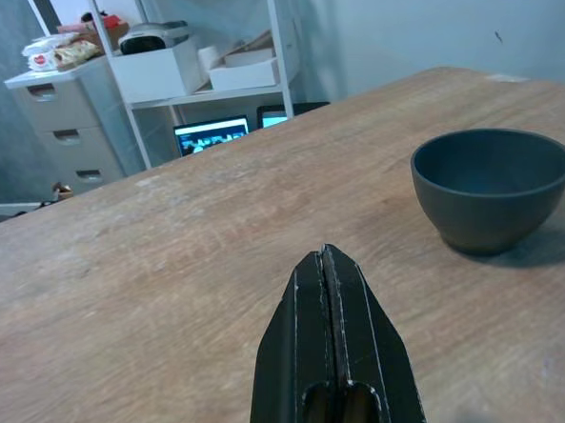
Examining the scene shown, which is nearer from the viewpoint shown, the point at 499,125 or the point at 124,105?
the point at 499,125

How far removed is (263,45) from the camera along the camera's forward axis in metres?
1.105

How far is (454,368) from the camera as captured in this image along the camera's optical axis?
201 mm

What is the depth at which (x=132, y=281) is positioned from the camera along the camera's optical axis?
0.322 metres

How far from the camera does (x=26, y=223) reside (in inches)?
17.70

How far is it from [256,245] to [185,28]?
108.5 centimetres

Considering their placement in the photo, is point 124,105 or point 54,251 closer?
point 54,251

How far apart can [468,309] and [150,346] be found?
204 millimetres

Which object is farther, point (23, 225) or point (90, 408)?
point (23, 225)

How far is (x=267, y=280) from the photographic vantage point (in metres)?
0.288

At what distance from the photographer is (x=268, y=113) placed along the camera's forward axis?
1.317 meters

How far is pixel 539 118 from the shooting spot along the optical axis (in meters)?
0.417

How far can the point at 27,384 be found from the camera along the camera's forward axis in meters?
0.253

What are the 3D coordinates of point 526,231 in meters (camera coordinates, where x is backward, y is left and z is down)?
(-0.234, -0.150, 0.013)

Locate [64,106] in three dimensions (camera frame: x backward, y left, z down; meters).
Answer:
(-1.141, 0.640, -0.310)

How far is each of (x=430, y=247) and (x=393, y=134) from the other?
21.3 cm

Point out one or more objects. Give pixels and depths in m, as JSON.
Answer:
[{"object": "cup", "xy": [493, 185], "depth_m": 0.286}, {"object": "lit screen", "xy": [211, 133], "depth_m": 1.383}]

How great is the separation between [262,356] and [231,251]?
259mm
